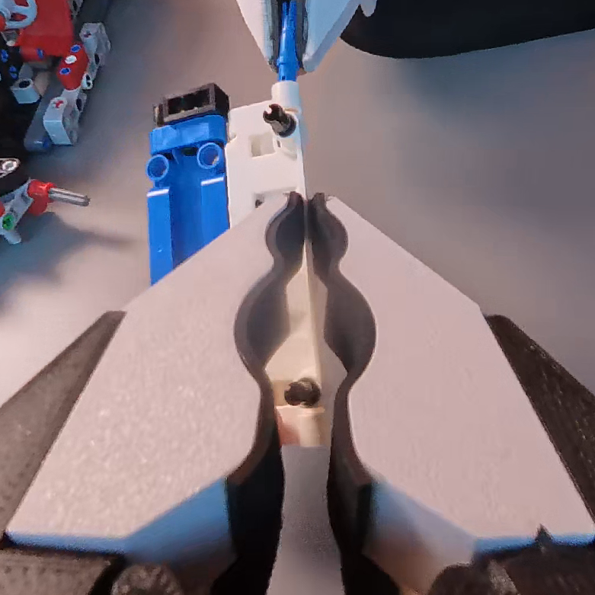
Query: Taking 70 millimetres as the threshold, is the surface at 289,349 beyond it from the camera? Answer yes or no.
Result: yes
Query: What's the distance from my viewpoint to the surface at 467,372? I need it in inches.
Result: about 3 inches
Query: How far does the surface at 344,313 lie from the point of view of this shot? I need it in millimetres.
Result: about 103 millimetres
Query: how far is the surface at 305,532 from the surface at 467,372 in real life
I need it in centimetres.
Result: about 11 centimetres
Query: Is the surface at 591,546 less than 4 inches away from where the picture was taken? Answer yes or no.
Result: yes
